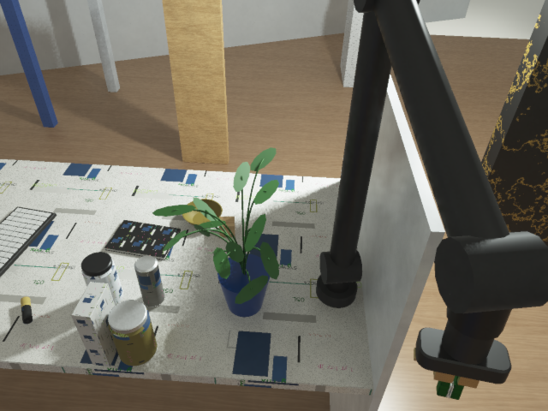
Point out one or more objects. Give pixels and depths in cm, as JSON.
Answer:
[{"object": "box", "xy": [96, 323], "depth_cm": 87.1}, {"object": "can", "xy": [149, 281], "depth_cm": 101.8}, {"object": "book", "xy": [141, 239], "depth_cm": 124.9}, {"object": "battery", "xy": [26, 310], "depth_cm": 104.0}]

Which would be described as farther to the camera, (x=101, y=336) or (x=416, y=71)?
(x=101, y=336)

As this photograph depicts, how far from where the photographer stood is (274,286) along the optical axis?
114.2 centimetres

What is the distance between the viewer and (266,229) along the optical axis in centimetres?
131.0

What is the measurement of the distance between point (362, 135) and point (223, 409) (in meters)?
1.284

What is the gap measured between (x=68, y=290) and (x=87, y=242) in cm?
17.3

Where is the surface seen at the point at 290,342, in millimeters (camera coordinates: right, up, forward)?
(39, -317, 1016)

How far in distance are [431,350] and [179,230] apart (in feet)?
2.972

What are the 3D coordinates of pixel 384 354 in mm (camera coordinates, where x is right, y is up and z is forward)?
(217, -294, 863)

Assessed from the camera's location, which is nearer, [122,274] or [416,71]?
[416,71]

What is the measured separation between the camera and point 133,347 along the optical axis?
910mm

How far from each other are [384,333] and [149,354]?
50.3cm

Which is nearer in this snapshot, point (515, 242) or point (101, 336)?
point (515, 242)

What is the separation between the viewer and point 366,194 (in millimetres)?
912

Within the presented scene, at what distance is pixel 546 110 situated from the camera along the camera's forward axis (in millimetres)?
1681

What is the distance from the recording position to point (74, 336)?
101.2cm

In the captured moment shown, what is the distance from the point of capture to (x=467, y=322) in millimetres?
466

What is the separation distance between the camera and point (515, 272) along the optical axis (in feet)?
1.374
